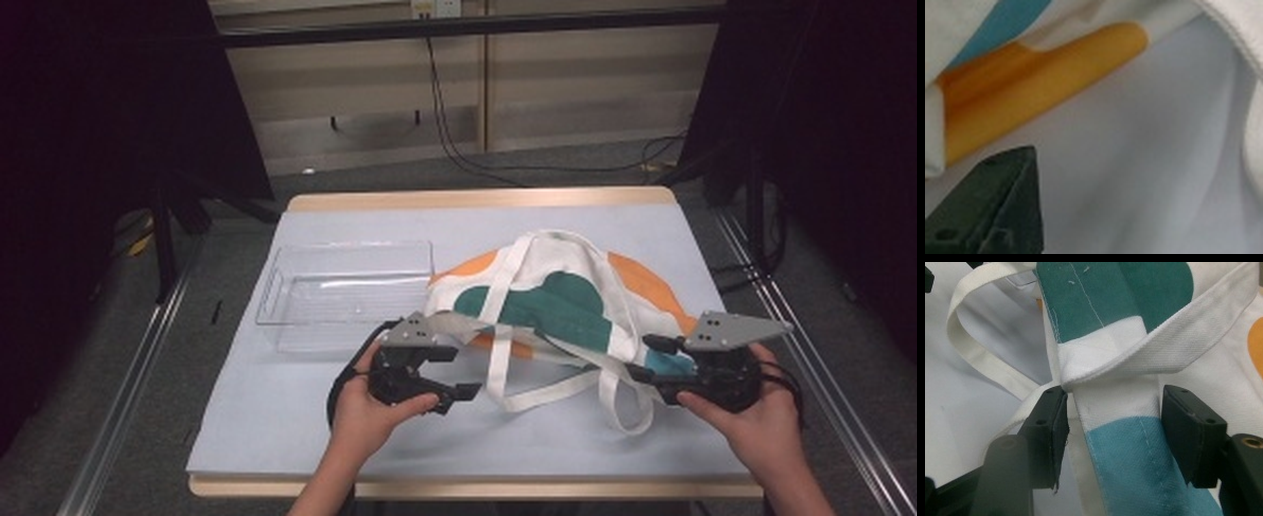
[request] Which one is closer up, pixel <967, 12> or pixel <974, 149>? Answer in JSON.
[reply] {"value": "pixel <967, 12>"}
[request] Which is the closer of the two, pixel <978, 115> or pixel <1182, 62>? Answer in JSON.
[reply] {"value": "pixel <978, 115>"}
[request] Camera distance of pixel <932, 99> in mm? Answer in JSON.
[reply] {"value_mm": 167}
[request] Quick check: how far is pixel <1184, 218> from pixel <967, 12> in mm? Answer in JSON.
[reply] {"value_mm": 102}
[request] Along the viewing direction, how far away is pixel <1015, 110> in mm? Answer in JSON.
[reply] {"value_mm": 189}
